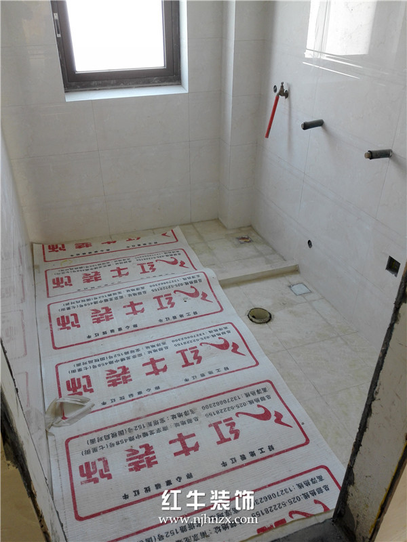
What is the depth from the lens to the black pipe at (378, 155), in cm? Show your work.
Edges: (364, 155), (392, 153)
True size across the view ≈ 11.5 cm
Size in pixels = √((392 - 364)² + (155 - 153)²) = 28 px
Focal length ≈ 440 px
Distance = focal length · true size / size in pixels = 440 · 11.5 / 28 = 180.7 cm
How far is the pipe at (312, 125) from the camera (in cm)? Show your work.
Edges: (301, 126), (324, 122)
True size across the view ≈ 11.5 cm
Size in pixels = √((324 - 301)² + (126 - 122)²) = 23 px
Distance = focal length · true size / size in pixels = 440 · 11.5 / 23 = 220.0 cm
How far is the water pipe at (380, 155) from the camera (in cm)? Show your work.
Edges: (364, 155), (392, 153)
True size across the view ≈ 11.5 cm
Size in pixels = √((392 - 364)² + (155 - 153)²) = 28 px
Distance = focal length · true size / size in pixels = 440 · 11.5 / 28 = 180.7 cm
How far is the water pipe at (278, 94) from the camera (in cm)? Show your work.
Edges: (276, 85), (267, 138)
True size across the view ≈ 30.1 cm
Size in pixels = √((276 - 267)² + (138 - 85)²) = 54 px
Distance = focal length · true size / size in pixels = 440 · 30.1 / 54 = 245.3 cm
